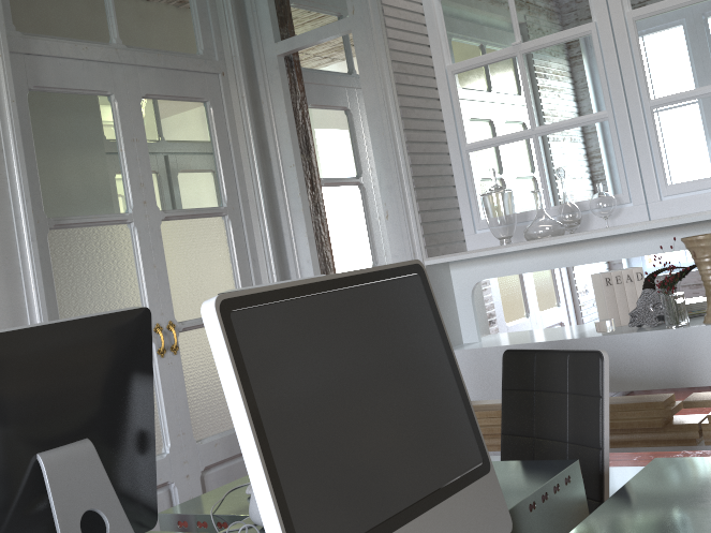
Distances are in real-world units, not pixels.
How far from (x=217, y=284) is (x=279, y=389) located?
8.46 feet

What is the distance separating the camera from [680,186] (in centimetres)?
337

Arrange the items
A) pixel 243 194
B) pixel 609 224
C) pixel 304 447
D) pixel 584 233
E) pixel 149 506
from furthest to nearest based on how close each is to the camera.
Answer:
pixel 243 194, pixel 609 224, pixel 584 233, pixel 149 506, pixel 304 447

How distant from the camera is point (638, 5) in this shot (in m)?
3.41

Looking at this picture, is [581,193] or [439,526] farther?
[581,193]

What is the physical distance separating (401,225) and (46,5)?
1.50 m

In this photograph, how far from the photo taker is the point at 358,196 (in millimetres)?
4554

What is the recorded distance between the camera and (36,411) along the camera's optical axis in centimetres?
153

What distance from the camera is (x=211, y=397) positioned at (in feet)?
11.6

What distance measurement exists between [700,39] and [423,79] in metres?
1.03

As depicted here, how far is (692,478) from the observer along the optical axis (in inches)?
71.6

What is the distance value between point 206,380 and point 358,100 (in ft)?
5.79

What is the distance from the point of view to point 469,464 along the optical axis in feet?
4.54

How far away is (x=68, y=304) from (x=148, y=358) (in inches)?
55.0

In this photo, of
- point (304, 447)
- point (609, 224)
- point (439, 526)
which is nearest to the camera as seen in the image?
point (304, 447)

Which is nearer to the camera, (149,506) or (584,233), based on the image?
(149,506)

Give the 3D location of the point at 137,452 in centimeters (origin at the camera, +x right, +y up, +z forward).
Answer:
(-40, -34, 174)

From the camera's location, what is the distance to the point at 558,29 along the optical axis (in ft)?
11.7

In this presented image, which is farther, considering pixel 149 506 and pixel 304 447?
pixel 149 506

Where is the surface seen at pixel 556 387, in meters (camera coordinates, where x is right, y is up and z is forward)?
(0.52, -0.31, 2.54)

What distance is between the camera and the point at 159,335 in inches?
131

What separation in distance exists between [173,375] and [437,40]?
1.69 meters

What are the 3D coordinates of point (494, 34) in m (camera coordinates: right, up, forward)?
(0.55, 0.91, 3.72)
